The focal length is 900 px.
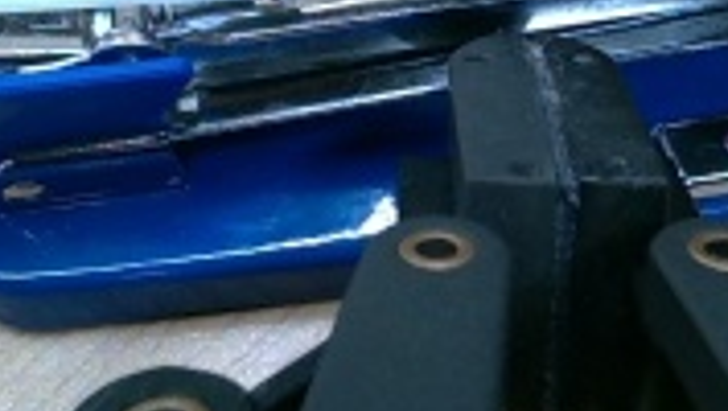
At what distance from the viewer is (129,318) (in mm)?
114

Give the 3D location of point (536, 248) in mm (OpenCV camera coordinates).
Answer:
(13, 3, 65)

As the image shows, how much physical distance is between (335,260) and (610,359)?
4.9cm

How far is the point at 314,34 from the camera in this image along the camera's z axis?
10.0 cm

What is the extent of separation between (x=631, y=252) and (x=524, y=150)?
0.43 inches

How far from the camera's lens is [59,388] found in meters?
0.112

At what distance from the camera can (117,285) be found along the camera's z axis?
0.108 meters

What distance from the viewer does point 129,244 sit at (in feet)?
0.357

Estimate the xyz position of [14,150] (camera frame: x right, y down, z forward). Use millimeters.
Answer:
(-40, -7, 106)

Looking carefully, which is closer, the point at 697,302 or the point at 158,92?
the point at 697,302

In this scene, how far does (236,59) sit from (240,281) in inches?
1.06

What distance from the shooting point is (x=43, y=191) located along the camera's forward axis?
0.108 m

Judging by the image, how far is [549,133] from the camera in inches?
2.76

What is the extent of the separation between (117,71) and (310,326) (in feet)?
0.134

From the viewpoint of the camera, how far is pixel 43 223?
11.0 cm

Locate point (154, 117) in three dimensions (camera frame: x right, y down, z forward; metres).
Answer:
(-0.023, -0.010, 0.101)

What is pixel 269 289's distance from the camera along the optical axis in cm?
11.2

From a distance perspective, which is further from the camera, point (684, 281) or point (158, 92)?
point (158, 92)

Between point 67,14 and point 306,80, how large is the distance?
27 mm
